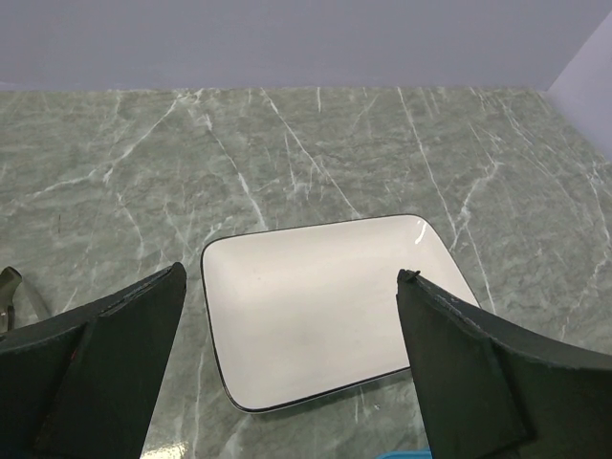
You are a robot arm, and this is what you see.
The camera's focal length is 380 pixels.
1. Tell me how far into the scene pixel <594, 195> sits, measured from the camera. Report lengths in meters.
0.57
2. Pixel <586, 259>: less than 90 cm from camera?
Yes
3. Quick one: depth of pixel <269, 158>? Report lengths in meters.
0.46
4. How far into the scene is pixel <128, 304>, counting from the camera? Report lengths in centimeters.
10
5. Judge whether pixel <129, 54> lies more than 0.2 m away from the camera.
Yes
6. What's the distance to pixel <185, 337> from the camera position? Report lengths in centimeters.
31
